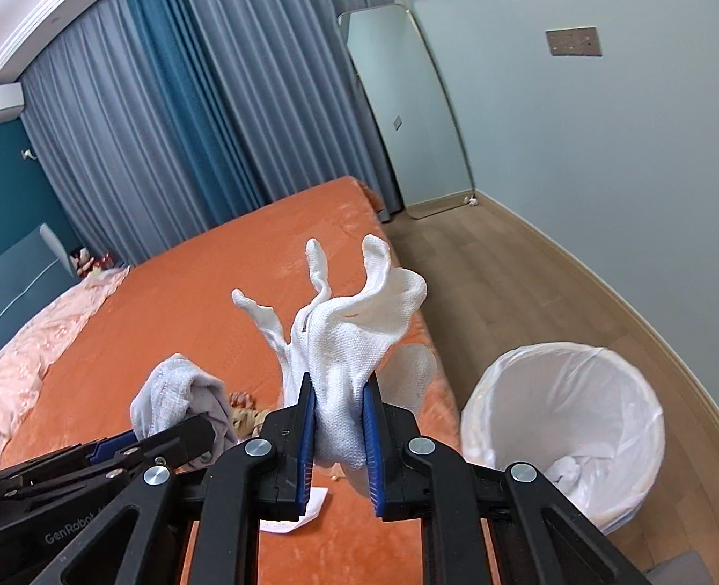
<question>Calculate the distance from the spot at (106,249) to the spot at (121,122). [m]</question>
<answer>1.00 meters</answer>
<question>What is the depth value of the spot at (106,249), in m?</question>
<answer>2.03 meters</answer>
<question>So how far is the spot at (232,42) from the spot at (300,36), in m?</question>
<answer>0.41 meters</answer>
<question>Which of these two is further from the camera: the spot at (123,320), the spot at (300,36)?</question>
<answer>the spot at (300,36)</answer>
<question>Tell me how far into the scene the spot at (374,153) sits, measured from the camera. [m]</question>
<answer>1.97 meters</answer>
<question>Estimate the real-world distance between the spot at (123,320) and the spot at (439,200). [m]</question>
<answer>1.92 meters</answer>
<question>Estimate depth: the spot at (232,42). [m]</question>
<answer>1.46 meters</answer>
